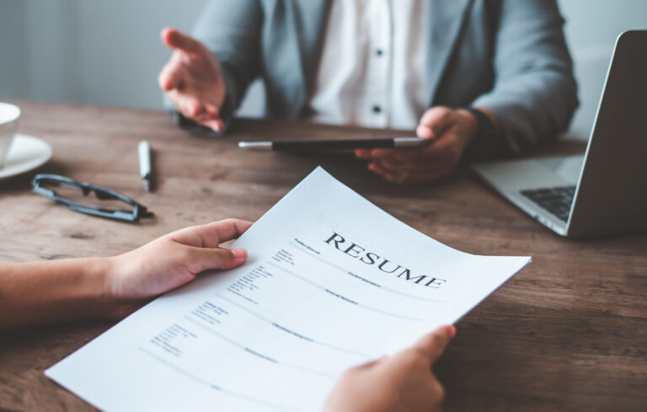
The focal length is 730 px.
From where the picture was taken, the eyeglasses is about 0.80 m away.
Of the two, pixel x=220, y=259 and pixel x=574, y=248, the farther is pixel x=574, y=248.
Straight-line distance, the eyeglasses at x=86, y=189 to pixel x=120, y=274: 0.23 m.
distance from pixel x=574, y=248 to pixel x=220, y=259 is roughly 0.35 m
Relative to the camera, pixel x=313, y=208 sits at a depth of 0.68 m.
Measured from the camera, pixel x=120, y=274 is 0.60 m away.
